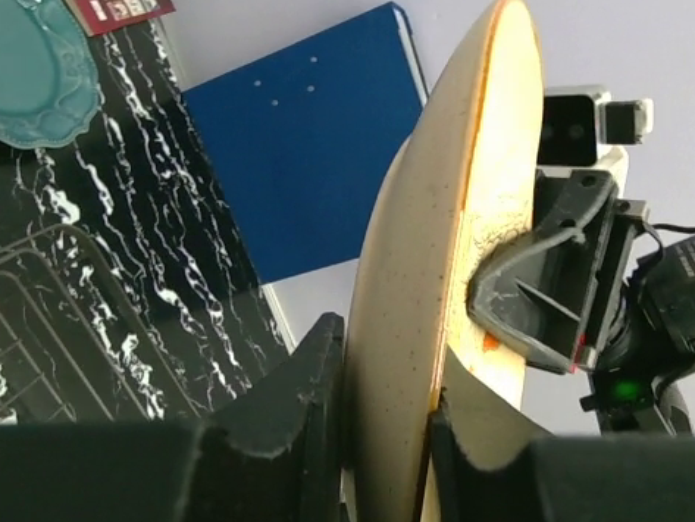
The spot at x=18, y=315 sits 471mm from the camera.
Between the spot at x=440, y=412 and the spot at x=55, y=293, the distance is 495mm.
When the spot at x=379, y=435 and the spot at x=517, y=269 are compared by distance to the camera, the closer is the spot at x=379, y=435.
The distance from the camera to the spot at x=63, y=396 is 485mm.
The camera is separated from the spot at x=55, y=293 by 506mm.
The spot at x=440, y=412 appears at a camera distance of 87mm.
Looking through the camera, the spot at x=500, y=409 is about 83mm away.
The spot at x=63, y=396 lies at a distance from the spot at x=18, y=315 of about 75mm.
